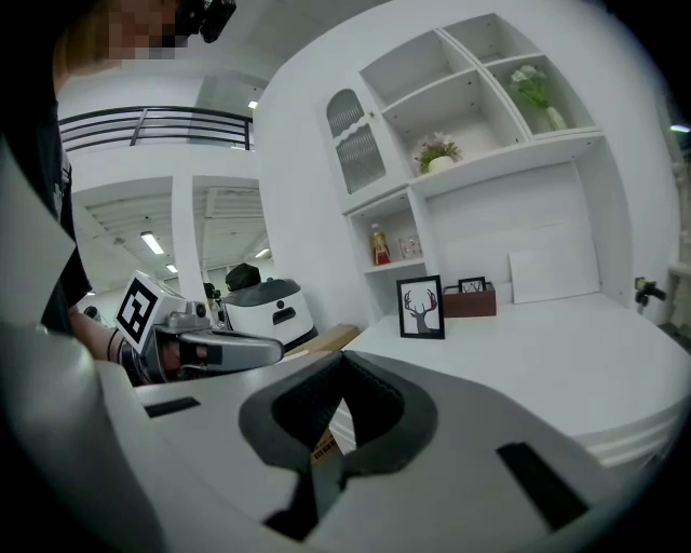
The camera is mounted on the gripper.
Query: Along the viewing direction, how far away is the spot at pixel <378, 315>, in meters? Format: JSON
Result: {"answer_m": 0.723}
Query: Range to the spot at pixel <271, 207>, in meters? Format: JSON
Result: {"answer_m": 1.600}
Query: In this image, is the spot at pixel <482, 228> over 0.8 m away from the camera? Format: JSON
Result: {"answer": false}
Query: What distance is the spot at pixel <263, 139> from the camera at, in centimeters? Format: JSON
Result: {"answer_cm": 154.5}
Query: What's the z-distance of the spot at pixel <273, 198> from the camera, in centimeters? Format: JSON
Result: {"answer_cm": 153.2}
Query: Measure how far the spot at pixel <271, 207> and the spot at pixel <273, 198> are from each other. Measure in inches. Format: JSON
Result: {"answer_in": 4.5}
